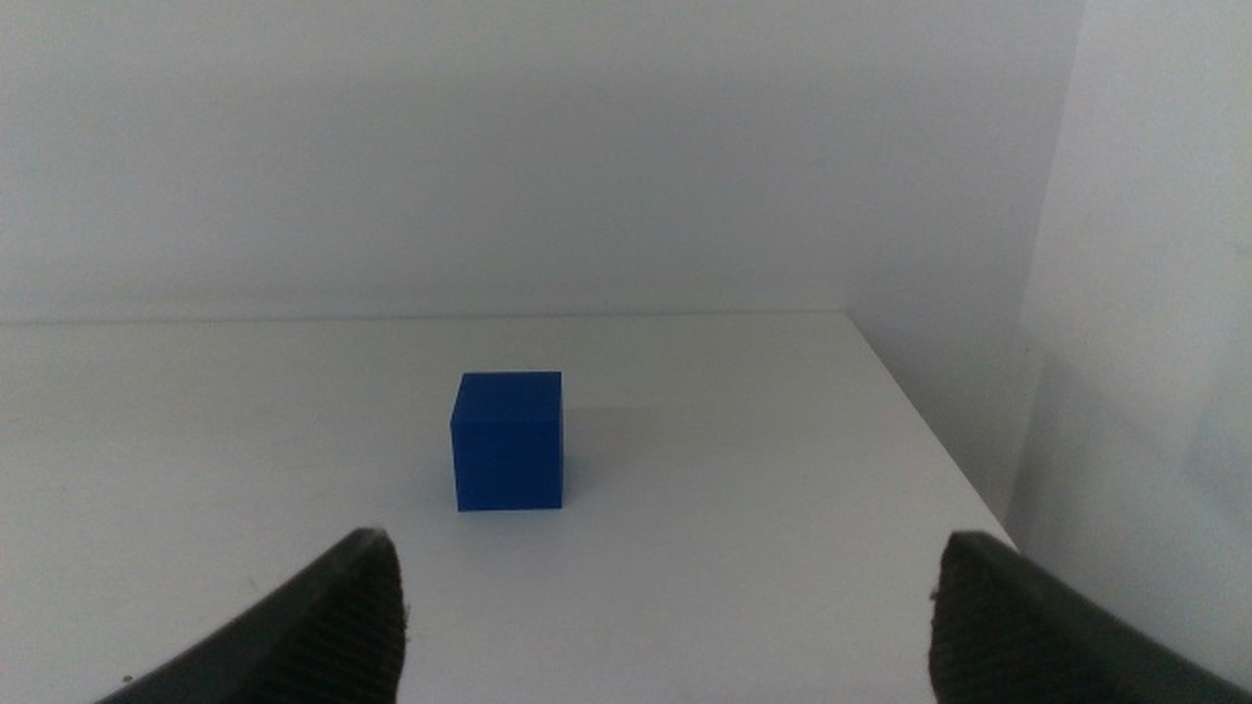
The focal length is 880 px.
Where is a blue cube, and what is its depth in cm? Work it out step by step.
Pixel: (505, 413)
Edge pixels: (504, 372), (509, 509)
Size in the image = sqrt((509 - 504)**2 + (509 - 372)**2) = 137 px
Real size ~ 6.9 cm
Distance from the camera = focal length * real size / size in the image = 880 * 6.9 / 137 = 44.3 cm
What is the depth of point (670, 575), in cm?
38.1
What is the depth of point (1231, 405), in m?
0.45
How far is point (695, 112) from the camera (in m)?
0.60
